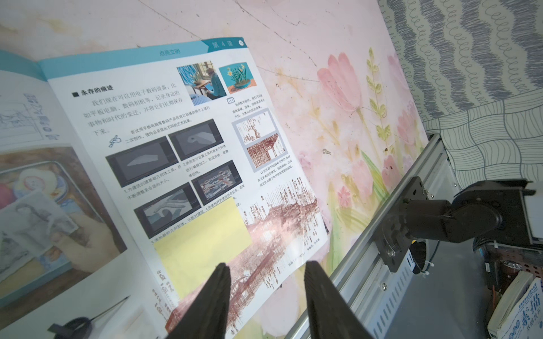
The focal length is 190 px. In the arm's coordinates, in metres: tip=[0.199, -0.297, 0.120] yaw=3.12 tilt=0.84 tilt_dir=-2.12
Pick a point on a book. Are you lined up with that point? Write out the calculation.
Book: pixel (165, 123)
Where the gripper would land if lowered vertically: (217, 245)
Offset right in the picture ≈ -0.054 m
Offset up in the picture ≈ 0.102 m
Picture right, in the arm's axes = (cos(yaw), sin(yaw)) = (cos(3.12), sin(3.12)) = (-1.000, 0.022)
Picture up, in the arm's axes = (-sin(yaw), cos(yaw)) = (-0.022, -1.000)
Move = offset right × picture right + offset up × picture up = -0.054 × (-1.000, 0.022) + 0.102 × (-0.022, -1.000) = (0.052, -0.103) m
Target = tip + move = (0.199, -0.297) + (0.052, -0.103) = (0.251, -0.400) m
Length of the move = √(0.052² + (-0.103)²) = 0.115 m
Lined up (within 0.02 m)? 0.115 ≥ 0.02, so no
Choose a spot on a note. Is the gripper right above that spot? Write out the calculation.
Note: pixel (203, 243)
Where the gripper would land if lowered vertically: (217, 245)
Offset right in the picture ≈ -0.013 m
Offset up in the picture ≈ 0.004 m
Picture right, in the arm's axes = (cos(yaw), sin(yaw)) = (cos(3.12), sin(3.12)) = (-1.000, 0.022)
Picture up, in the arm's axes = (-sin(yaw), cos(yaw)) = (-0.022, -1.000)
Move = offset right × picture right + offset up × picture up = -0.013 × (-1.000, 0.022) + 0.004 × (-0.022, -1.000) = (0.013, -0.004) m
Target = tip + move = (0.199, -0.297) + (0.013, -0.004) = (0.212, -0.301) m
Length of the move = √(0.013² + (-0.004)²) = 0.014 m
Lined up (within 0.02 m)? 0.014 < 0.02, so yes
